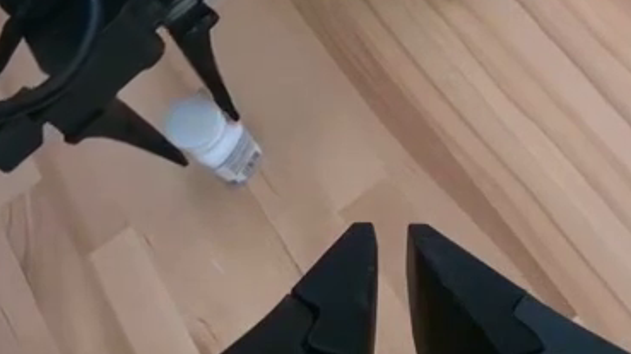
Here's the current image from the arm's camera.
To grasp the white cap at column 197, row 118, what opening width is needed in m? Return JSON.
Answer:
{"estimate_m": 0.036}
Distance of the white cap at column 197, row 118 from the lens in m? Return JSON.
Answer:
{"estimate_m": 0.357}
